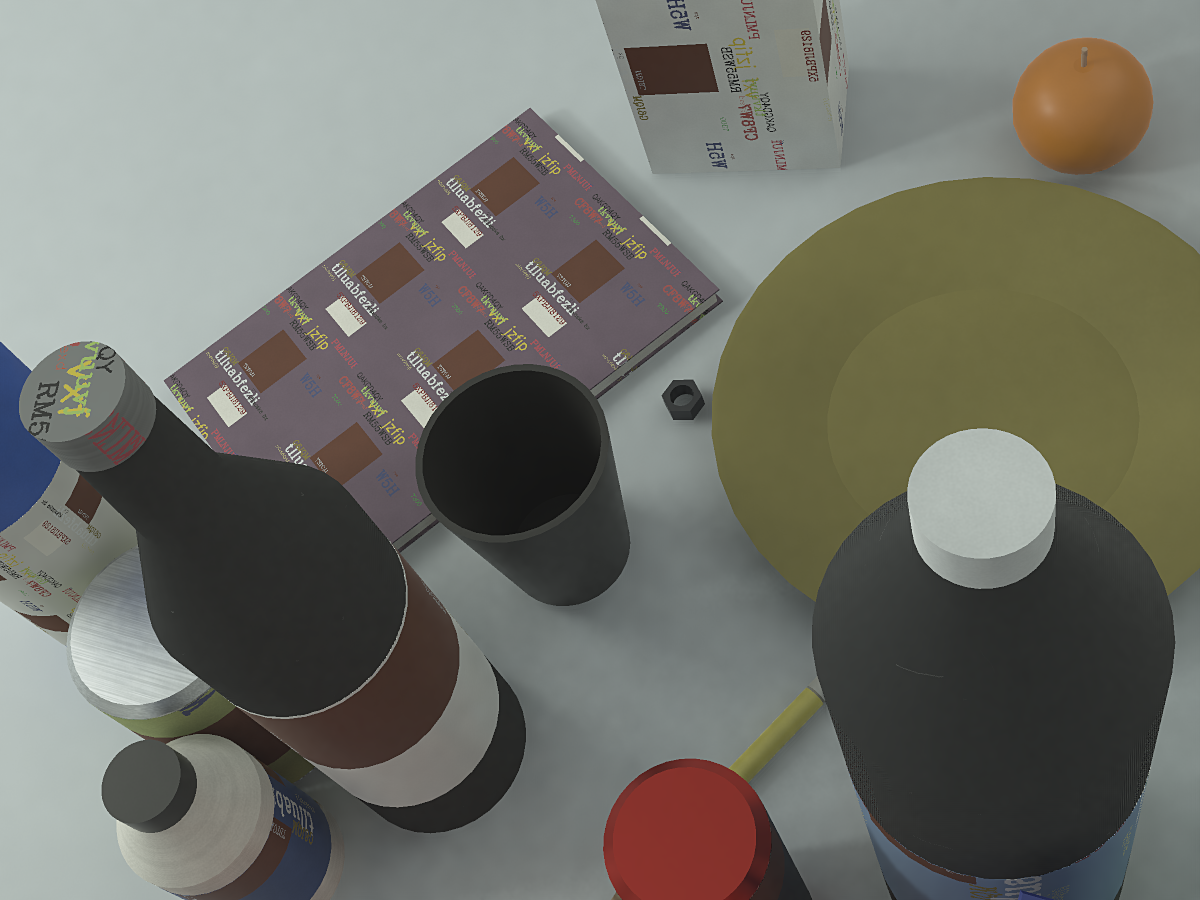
Let me know the depth of the bottle at 219,823. (Unit: centimeters) Return JSON.
=> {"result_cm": 57.2}
If you measured straight from the spot at pixel 555,113 to the bottle at 219,823 with a ruler, what would you get in centimeters? Return JSON.
=> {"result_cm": 40.9}
How far off is the plate at 962,348 from whoever took this picture in centimeters? Return JSON.
=> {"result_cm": 69.5}
Distance of the spot at pixel 135,195 from camera < 40 centimeters? Return JSON.
=> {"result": false}
Range to the spot at pixel 567,535 in centimeters? Return JSON.
=> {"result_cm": 61.3}
Tell me how far it is between the plate at 962,348 and the cup at 526,478. (Unit: centimeters) Return JSON.
=> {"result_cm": 19.8}
